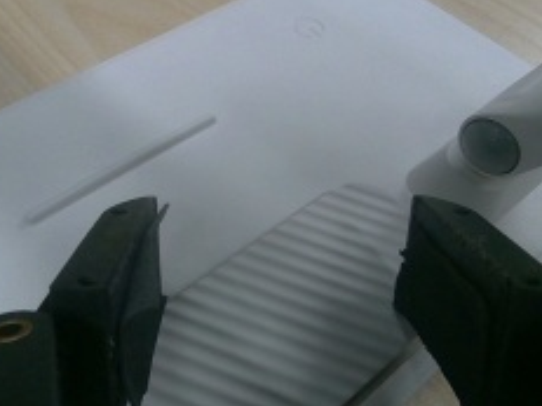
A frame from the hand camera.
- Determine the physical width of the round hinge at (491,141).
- 1.4 cm
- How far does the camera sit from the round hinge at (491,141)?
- 11.1 cm
